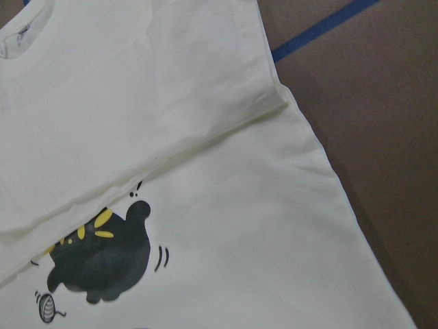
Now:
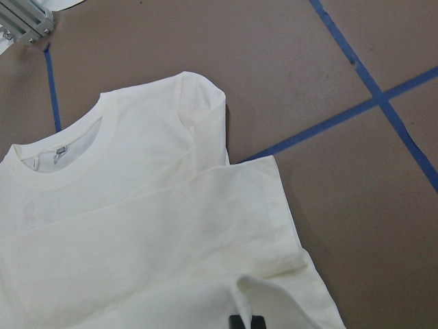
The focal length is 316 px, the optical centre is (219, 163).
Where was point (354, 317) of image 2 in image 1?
[420, 280]
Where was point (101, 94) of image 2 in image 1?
out of view
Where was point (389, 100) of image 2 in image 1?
out of view
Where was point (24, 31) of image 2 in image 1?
out of view
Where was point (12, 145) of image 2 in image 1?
out of view
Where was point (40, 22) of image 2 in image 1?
out of view
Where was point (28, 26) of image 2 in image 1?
out of view
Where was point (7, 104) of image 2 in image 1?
out of view
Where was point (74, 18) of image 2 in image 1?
out of view
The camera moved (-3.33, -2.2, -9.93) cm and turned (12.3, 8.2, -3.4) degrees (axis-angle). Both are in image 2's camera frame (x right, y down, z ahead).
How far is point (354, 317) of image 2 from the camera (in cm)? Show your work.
Same point in image 1: (420, 280)
Lens distortion: small
Without the rotation = (420, 280) rotated by (-12.3, -8.2, 3.4) degrees = (370, 363)
Parallax in y = 363 - 317 = 46 px
Pixels from centre = 363 - 163 = 200 px
Depth = (focal length * move down - pixels from centre * move ahead) / parallax = (316 * (-2.2) - 200 * (-9.93)) / 46 = (-695.2 - (-1986)) / 46 = 1290.8 / 46 = 28.1 cm
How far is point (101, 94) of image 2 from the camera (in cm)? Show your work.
Same point in image 1: out of view, so can't triangulate
Depth: about 46.3 cm
